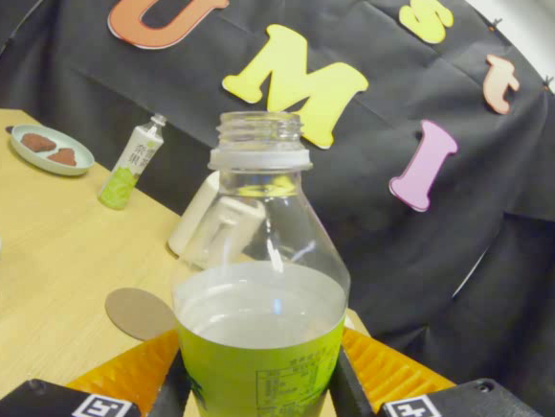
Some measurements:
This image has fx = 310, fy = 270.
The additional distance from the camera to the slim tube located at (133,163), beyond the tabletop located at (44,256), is 8 inches.
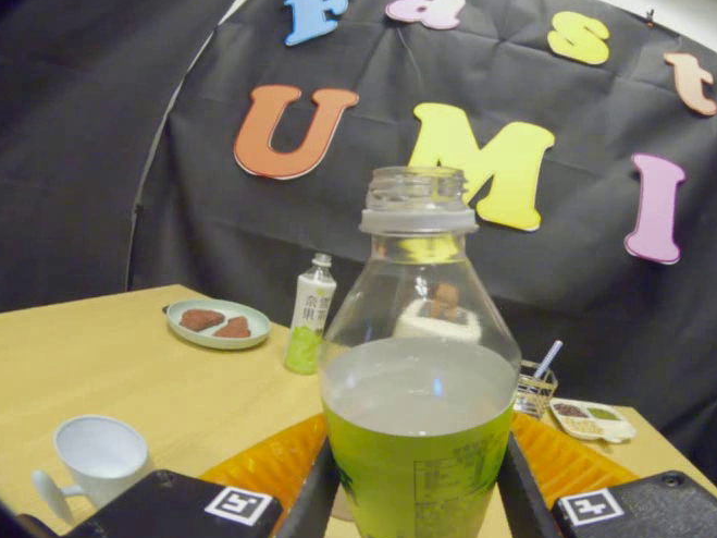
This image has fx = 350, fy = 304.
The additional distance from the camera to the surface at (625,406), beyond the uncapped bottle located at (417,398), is 20 inches.
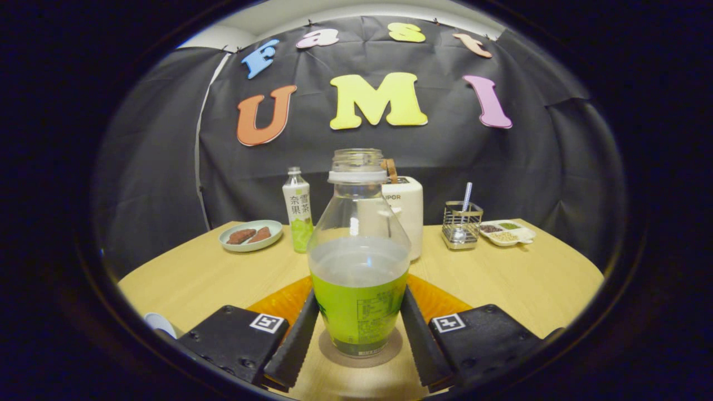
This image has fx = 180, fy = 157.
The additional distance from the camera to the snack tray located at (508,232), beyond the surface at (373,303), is 10 inches.
